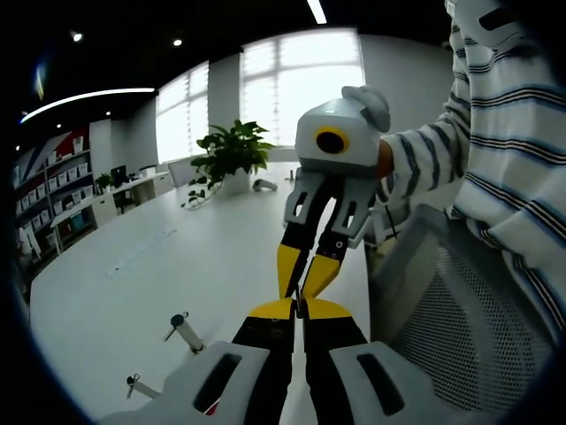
Operator: Estimate the distance from the camera to the spot at x=248, y=86. Report lengths in metres. Just the number.
Robot: 2.23
Operator: Which has more distance from the camera: the spot at x=259, y=94 or the potted plant located at x=231, y=155?
Robot: spot at x=259, y=94
Operator: Figure out whether the spot at x=222, y=122 or the spot at x=334, y=317 is nearer the camera.
Robot: spot at x=334, y=317
